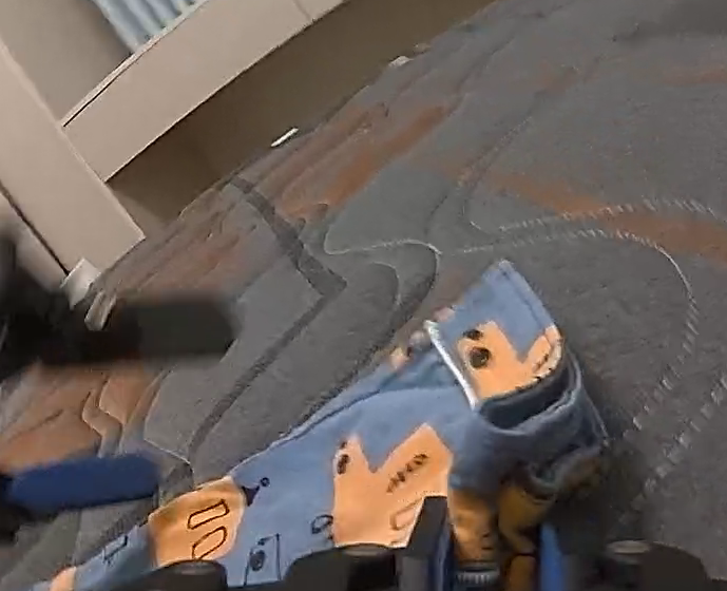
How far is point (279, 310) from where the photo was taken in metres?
0.44

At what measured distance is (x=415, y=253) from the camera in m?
0.37

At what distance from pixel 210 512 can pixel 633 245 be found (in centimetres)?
17.2

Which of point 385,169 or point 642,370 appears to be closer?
point 642,370

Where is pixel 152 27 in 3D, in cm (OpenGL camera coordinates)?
(-63.8, 77.8, -215.2)

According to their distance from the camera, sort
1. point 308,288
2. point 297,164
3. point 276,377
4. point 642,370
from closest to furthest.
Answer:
point 642,370 → point 276,377 → point 308,288 → point 297,164

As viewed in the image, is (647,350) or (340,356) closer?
(647,350)

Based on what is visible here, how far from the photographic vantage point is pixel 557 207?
0.31 metres

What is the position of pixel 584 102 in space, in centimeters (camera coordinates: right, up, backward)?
(11.8, 10.7, -40.8)

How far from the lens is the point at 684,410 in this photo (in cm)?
16.6

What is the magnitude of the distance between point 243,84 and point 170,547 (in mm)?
1975

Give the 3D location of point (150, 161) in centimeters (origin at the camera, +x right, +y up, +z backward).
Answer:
(-58.9, 36.3, -206.9)

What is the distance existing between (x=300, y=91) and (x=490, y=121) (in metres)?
1.68

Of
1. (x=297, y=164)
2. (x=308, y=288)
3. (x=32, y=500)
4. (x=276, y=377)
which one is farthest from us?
(x=297, y=164)

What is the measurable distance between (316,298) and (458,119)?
21.4 cm

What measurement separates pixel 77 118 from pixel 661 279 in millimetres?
1878

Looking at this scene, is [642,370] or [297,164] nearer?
[642,370]

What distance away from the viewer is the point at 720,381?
16.5 centimetres

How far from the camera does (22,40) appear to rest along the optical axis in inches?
72.86

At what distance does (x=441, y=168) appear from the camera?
1.569 ft

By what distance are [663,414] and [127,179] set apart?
1.97 meters

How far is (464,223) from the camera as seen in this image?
1.208ft

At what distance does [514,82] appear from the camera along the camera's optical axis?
55.2 centimetres
